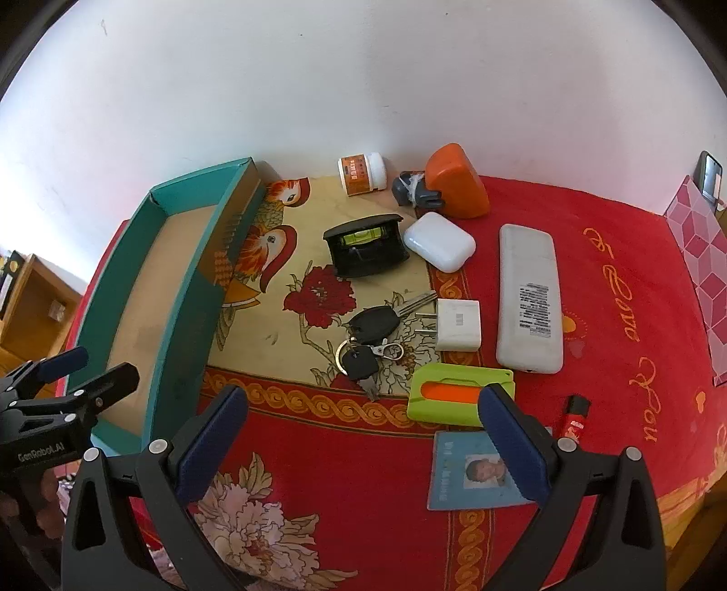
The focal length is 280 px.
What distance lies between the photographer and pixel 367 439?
17.1 centimetres

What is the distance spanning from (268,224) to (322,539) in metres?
0.290

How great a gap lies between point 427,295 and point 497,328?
2.37 inches

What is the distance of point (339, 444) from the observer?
6.76 inches

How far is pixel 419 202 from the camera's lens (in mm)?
231

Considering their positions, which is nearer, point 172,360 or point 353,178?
point 172,360

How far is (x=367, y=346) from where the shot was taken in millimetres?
191

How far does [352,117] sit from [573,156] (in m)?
0.248

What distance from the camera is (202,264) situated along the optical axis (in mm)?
202

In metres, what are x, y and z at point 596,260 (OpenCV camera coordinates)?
(0.230, -0.045, 0.205)

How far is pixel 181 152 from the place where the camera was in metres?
0.264

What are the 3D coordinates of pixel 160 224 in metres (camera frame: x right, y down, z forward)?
(-0.293, -0.117, 0.315)

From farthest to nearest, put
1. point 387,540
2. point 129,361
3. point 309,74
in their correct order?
point 129,361 > point 309,74 > point 387,540

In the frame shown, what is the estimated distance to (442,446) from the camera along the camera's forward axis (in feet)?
0.526

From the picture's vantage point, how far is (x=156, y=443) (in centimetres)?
6.0

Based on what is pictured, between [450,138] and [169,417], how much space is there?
0.350 meters
